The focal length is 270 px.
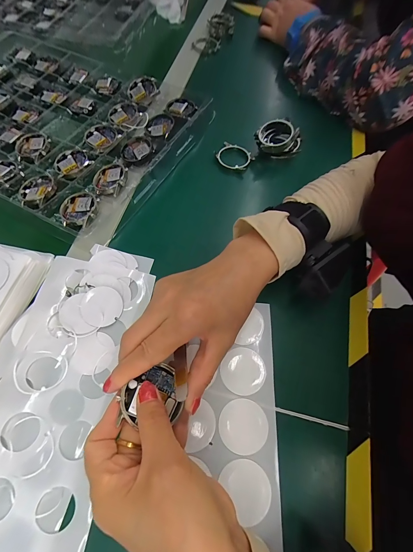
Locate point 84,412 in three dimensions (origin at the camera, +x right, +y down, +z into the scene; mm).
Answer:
(-107, 120, 237)

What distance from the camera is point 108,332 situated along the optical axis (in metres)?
0.27

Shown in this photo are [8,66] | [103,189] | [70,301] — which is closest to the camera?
[70,301]

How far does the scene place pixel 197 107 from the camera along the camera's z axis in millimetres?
413

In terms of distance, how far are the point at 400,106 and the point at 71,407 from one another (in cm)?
54.1

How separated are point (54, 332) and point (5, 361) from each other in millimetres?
45

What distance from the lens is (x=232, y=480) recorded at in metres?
0.22

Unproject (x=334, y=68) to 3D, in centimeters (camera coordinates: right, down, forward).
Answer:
(19.9, -32.1, 41.7)

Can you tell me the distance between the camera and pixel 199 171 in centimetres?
37.6

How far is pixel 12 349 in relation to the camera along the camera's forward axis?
9.85 inches

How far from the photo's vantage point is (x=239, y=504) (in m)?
0.21

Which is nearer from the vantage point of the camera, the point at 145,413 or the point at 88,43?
the point at 145,413

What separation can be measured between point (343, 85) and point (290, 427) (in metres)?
0.47

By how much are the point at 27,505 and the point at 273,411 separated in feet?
0.68

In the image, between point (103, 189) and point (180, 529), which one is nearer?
point (180, 529)

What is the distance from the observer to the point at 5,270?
0.26 metres

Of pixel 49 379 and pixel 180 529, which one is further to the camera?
pixel 49 379

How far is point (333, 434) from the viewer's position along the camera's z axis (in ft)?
0.78

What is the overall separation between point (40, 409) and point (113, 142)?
34.3cm

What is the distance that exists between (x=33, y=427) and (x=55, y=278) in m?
0.14

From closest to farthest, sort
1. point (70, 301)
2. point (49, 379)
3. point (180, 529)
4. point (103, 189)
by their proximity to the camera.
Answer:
point (180, 529)
point (49, 379)
point (70, 301)
point (103, 189)

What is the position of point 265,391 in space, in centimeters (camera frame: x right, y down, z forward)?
(5.5, 10.8, 25.1)

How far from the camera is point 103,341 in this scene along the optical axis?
26.6cm
